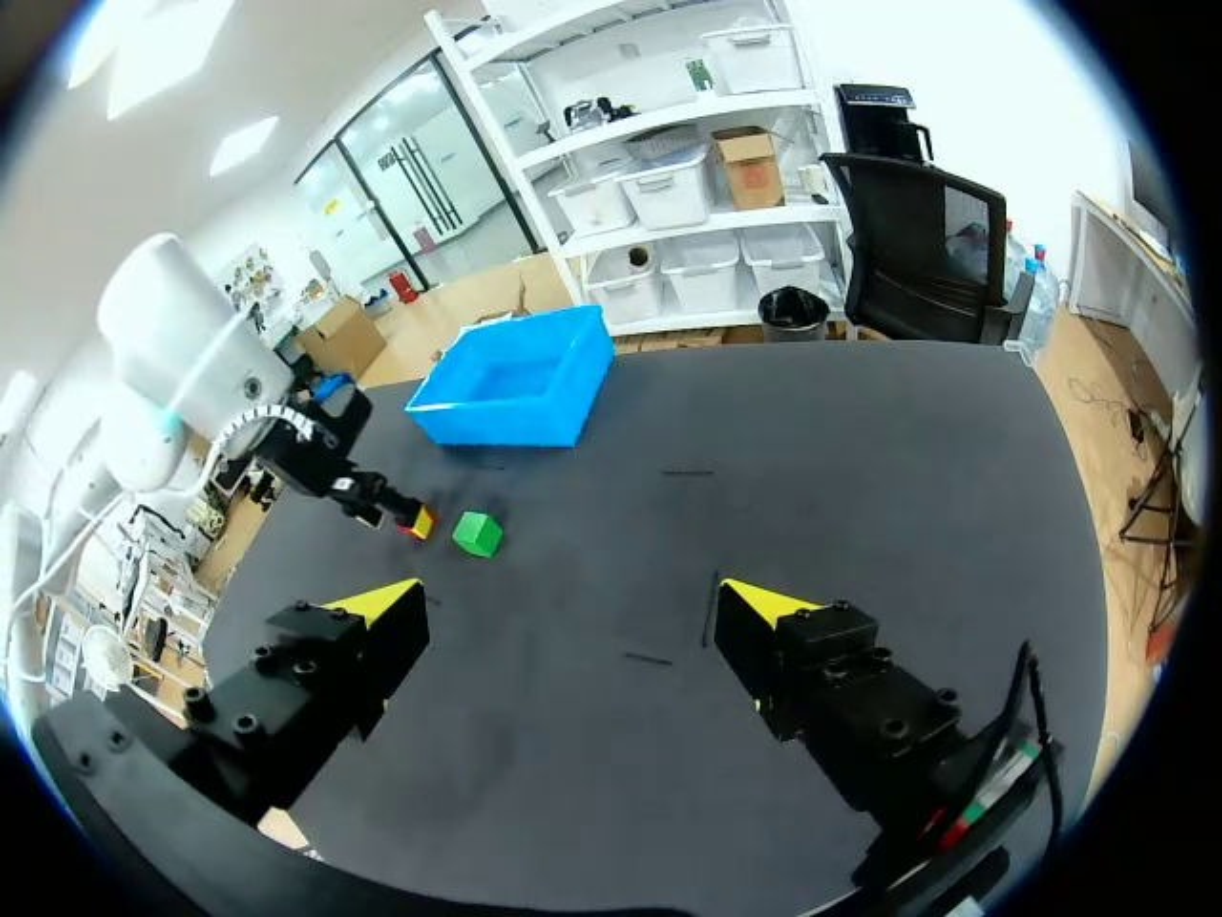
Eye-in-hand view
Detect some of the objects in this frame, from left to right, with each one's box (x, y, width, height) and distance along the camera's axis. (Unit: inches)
cardboard box: [296, 296, 90, 82]; 114.9 in
blue plastic bin: [405, 306, 210, 141]; 20.9 in
green cube: [453, 512, 49, 46]; 13.7 in
white storage bin: [548, 162, 88, 73]; 51.3 in
white metal shelf: [559, 204, 285, 54]; 44.6 in
white storage bin: [584, 246, 79, 79]; 60.2 in
white storage bin: [615, 143, 97, 86]; 42.4 in
white storage bin: [661, 231, 80, 82]; 52.8 in
cardboard box: [712, 126, 73, 84]; 36.4 in
white storage bin: [743, 224, 88, 72]; 51.0 in
black trash can: [758, 287, 73, 55]; 49.8 in

